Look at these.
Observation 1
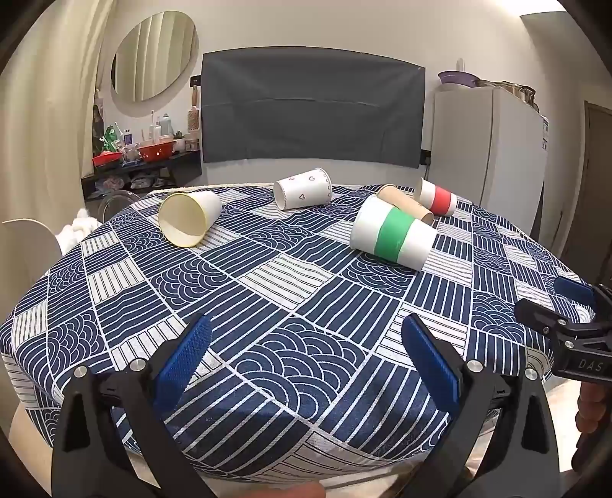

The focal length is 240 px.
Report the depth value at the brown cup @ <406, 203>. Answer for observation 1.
0.324 meters
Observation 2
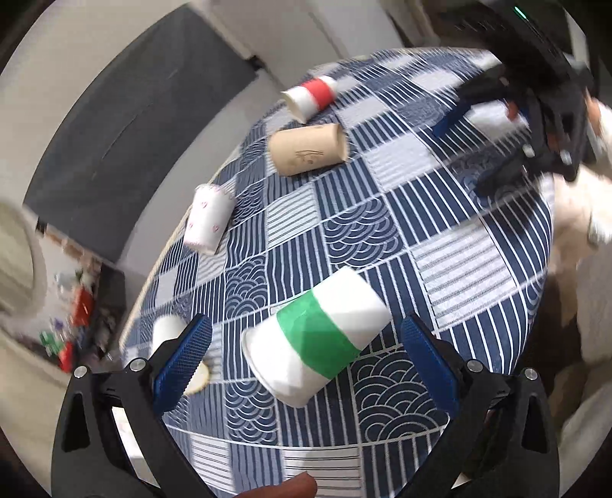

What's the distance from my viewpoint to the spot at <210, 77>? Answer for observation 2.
0.797 meters
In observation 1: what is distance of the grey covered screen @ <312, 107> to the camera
0.989 meters
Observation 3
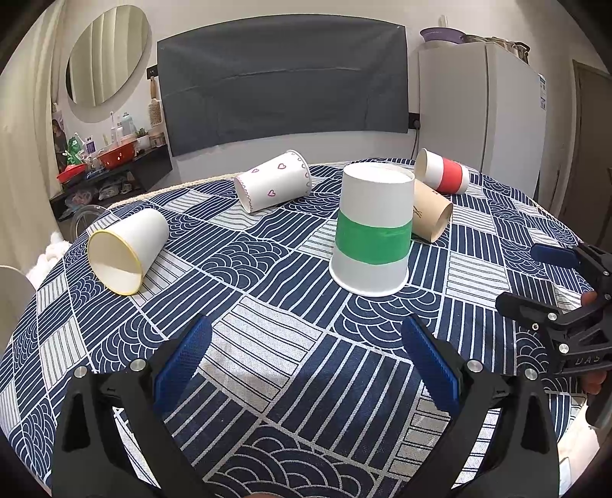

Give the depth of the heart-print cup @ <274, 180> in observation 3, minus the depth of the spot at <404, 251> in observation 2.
0.100 meters
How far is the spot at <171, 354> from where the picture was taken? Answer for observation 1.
0.072 meters
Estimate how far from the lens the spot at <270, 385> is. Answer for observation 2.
0.128 meters
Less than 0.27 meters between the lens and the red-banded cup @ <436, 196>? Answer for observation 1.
no
